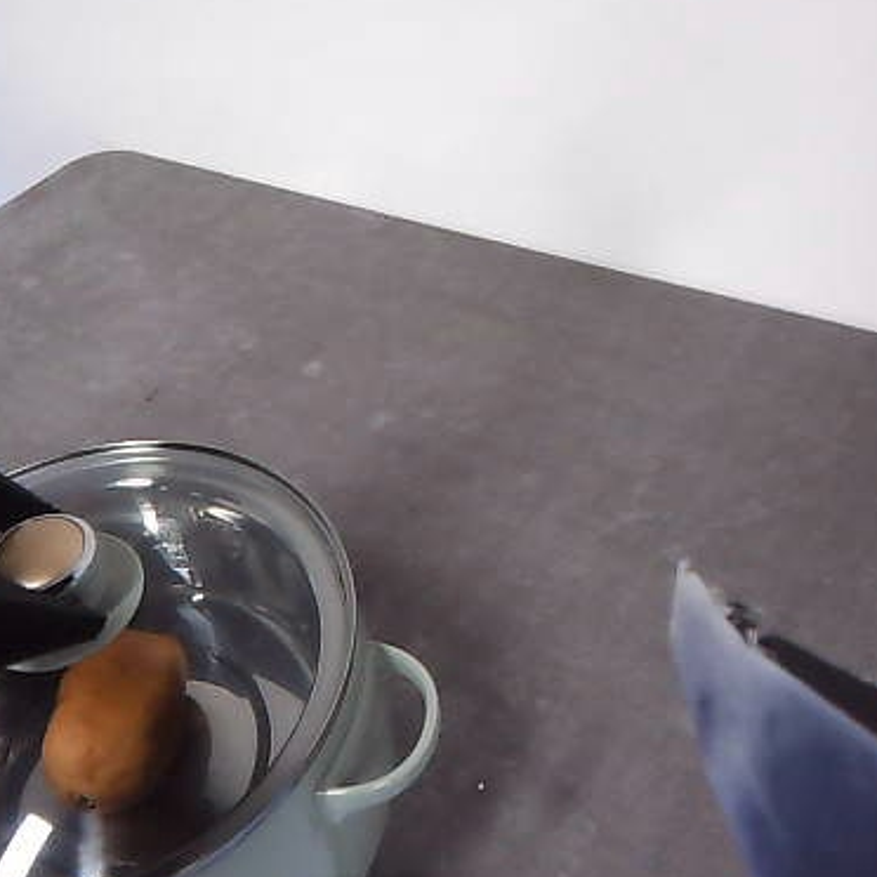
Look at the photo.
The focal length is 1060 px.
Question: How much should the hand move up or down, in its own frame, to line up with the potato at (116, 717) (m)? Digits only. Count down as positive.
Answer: 0.218

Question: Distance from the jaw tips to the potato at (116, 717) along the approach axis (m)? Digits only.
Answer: 0.268

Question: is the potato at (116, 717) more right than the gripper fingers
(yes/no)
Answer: No

